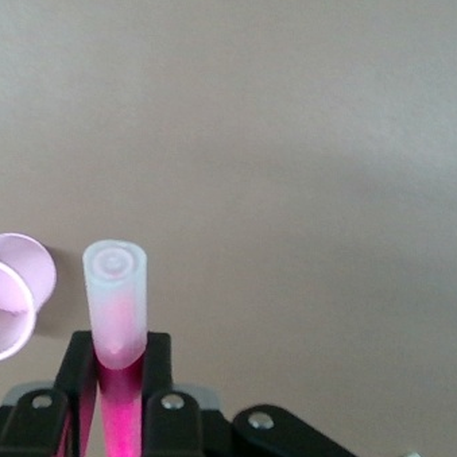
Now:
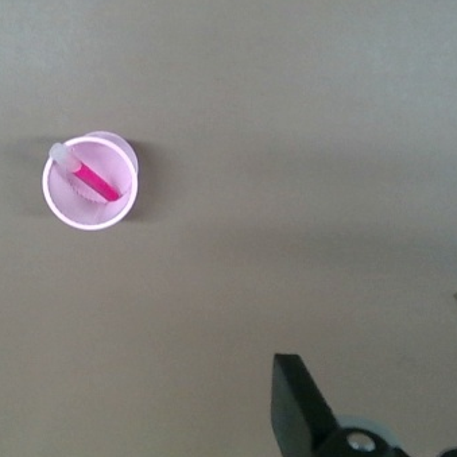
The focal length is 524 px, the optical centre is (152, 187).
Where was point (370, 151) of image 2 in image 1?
[318, 290]
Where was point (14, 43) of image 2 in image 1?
out of view
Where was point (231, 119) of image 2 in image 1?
[165, 237]
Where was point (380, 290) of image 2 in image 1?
hidden
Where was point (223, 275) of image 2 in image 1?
hidden
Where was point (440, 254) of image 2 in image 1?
[387, 411]
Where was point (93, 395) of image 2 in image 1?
out of view
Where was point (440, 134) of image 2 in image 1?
[399, 280]
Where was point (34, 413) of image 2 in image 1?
out of view
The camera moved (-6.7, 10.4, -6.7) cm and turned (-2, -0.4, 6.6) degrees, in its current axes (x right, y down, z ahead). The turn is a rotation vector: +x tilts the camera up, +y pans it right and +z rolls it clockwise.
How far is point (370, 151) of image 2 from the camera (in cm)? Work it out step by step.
Match in image 1: (318, 290)
Lens distortion: small
Without the rotation = (318, 290) rotated by (2, 0.4, -6.6) degrees = (331, 252)
Disparity in y = 252 − 151 = 101 px
Pixels from centre = 252 − 187 = 65 px
Depth = (focal length × move down − pixels from centre × move ahead) ÷ disparity = (524 × 10.4 − 65 × (-6.7)) ÷ 101 = (5449.6 − (-435.5)) ÷ 101 = 5885.1 ÷ 101 = 58.3 cm
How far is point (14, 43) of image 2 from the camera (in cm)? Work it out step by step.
Match in image 1: out of view, so can't triangulate
Estimated depth ≈ 56.8 cm
